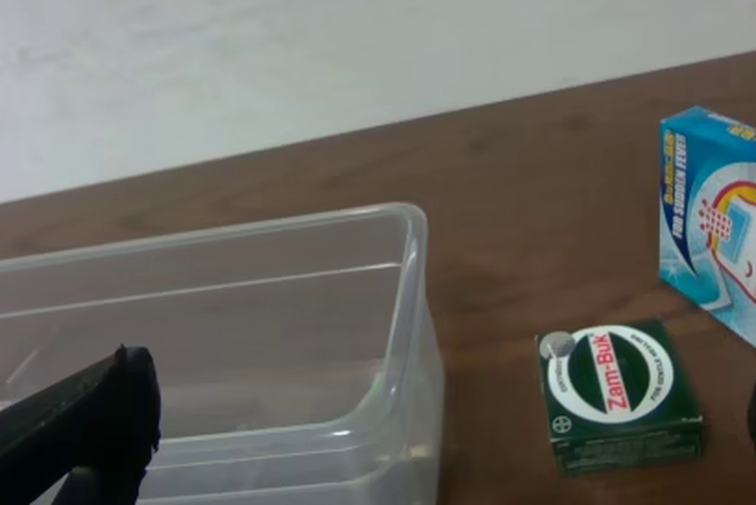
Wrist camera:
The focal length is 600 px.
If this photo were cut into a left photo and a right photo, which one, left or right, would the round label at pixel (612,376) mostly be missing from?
Left
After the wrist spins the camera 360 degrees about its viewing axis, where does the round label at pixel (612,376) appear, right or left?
Right
